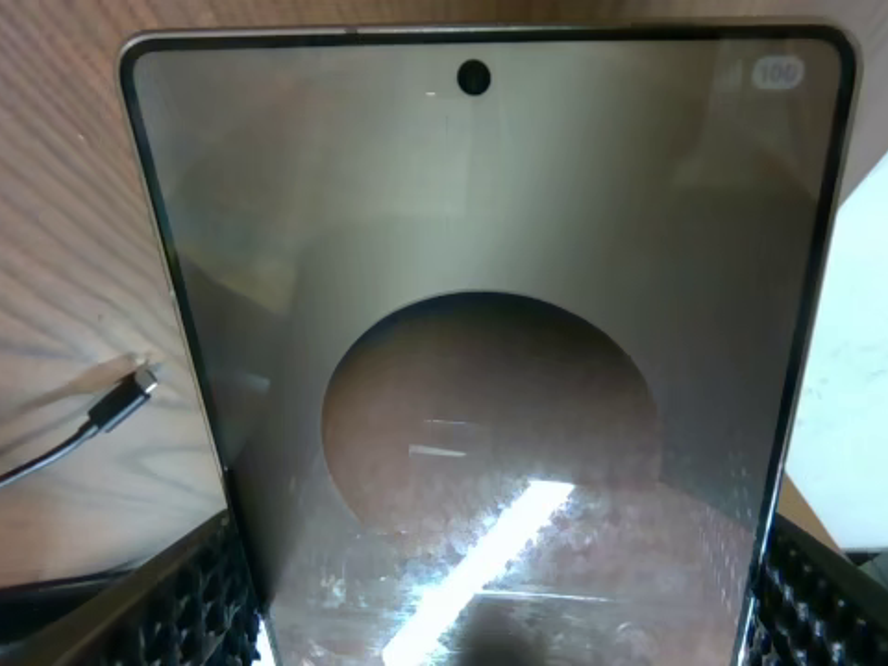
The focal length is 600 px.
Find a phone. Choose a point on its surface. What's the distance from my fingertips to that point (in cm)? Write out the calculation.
Where the fingertips would meet: pixel (510, 546), depth ~ 9.5 cm
Phone: pixel (494, 219), depth ~ 7.4 cm
Ahead = object depth - fingertip depth = 7.4 - 9.5 = -2.1 cm
Right of the fingertips ~ -0.2 cm
Down from the fingertips ~ -4.8 cm
Total distance = sqrt(ahead**2 + right**2 + down**2) = sqrt((-2.1)**2 + (-0.2)**2 + (-4.8)**2) = 5.2 cm
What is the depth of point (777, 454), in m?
0.08
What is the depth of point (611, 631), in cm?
9.6
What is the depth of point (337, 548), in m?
0.09
